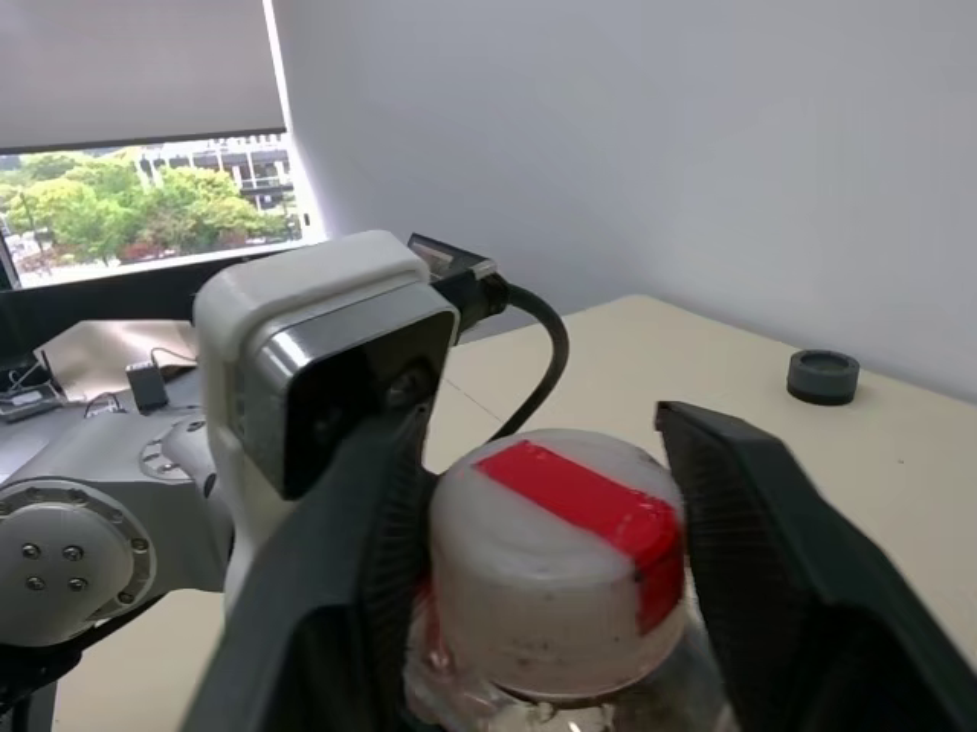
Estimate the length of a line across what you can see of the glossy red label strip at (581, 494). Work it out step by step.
Actual span ≈ 3.3 cm
Edge pixels: (526, 440), (680, 593)
Span in pixels = √((680 - 526)² + (593 - 440)²) = 217 px
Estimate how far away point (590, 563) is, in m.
0.077
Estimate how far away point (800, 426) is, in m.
0.540
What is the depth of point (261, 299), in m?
0.103
